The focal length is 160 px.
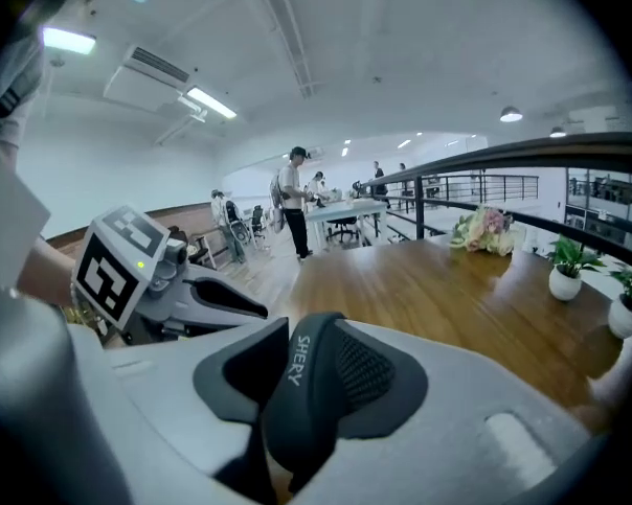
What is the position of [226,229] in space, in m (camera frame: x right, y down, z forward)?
(-1.715, -0.433, 2.773)

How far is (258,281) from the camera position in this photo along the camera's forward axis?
2.06 m

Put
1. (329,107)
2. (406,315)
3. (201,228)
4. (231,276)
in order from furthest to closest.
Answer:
(201,228), (329,107), (231,276), (406,315)

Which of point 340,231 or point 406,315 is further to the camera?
point 340,231

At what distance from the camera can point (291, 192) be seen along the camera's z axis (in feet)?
6.43

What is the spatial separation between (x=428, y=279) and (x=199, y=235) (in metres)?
3.68

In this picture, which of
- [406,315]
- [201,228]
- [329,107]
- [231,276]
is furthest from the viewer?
[201,228]

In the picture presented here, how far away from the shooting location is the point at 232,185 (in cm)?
424.3

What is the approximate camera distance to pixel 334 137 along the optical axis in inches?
119.03

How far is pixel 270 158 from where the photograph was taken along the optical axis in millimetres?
3417

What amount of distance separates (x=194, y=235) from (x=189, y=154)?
199.3 centimetres

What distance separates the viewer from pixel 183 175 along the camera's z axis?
2681 mm

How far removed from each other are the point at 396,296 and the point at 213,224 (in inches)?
179.69

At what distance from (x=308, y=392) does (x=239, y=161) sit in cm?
464.7

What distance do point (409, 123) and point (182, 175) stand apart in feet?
17.02

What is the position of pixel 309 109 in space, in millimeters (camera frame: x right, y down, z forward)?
(-124, -3151, 2749)

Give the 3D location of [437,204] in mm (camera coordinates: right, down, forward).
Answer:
(716, -274, 781)

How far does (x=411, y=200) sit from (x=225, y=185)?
472.3 cm

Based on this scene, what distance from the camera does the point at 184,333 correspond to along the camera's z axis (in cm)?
10.8

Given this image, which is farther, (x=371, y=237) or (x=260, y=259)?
(x=260, y=259)

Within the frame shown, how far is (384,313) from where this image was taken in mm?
224

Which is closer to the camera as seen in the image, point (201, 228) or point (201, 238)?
point (201, 238)

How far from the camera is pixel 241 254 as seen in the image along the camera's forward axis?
308.0cm
